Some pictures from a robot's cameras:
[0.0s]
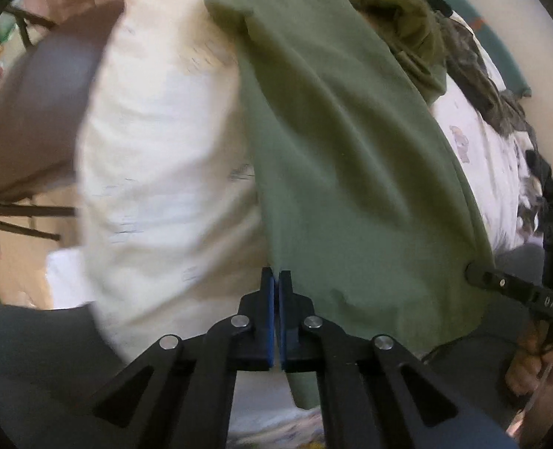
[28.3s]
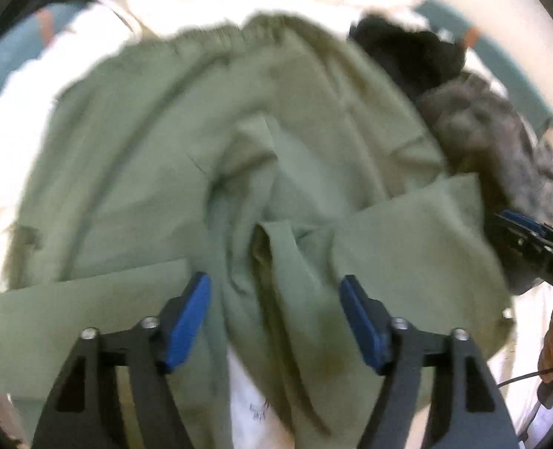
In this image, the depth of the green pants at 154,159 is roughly 0.163 m.
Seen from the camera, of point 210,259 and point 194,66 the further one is point 194,66.
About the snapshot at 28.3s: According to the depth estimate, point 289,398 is 0.125 m from the camera.
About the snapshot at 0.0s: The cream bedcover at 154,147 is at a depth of 0.144 m.
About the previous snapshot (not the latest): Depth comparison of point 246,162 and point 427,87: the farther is point 427,87.
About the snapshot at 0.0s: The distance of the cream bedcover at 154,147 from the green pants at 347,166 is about 0.140 m.
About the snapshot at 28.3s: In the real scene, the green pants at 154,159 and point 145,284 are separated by 0.101 m, point to point.
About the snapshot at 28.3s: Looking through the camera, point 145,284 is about 0.126 m away.
